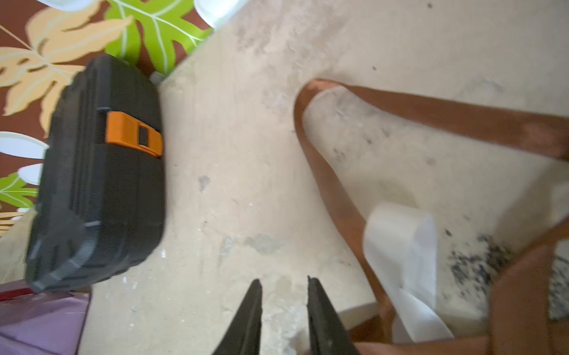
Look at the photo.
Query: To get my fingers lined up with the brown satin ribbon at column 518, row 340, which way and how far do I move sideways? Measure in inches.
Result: right: 4.3 in
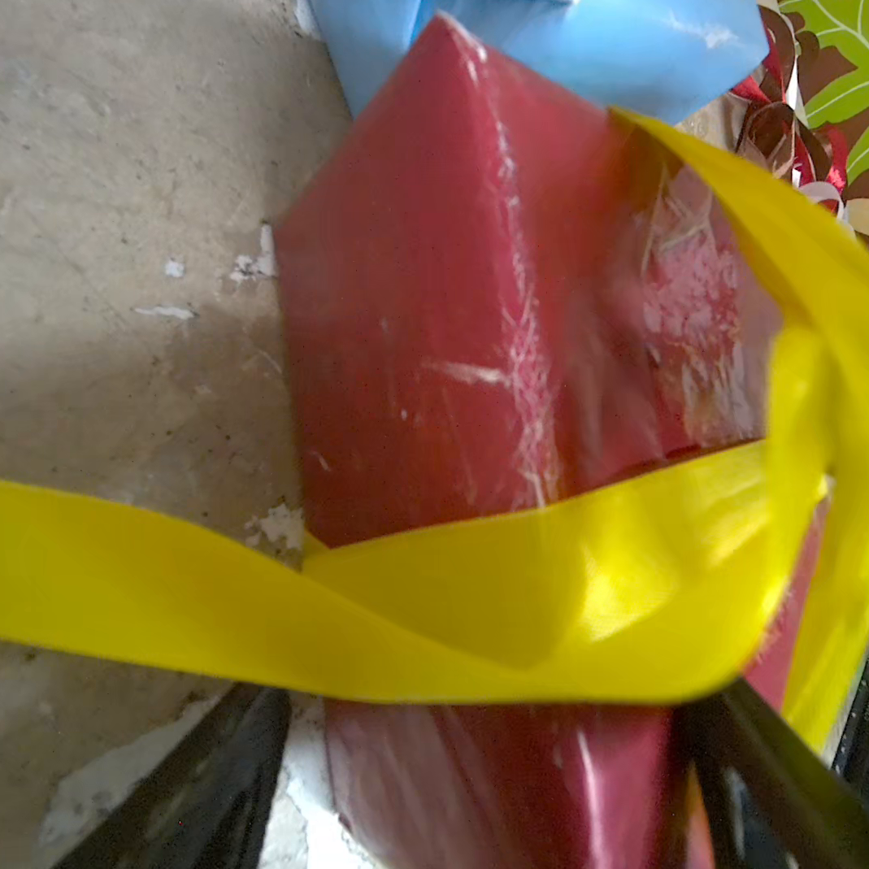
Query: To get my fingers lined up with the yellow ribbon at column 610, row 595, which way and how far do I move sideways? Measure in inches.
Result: right: 0.6 in
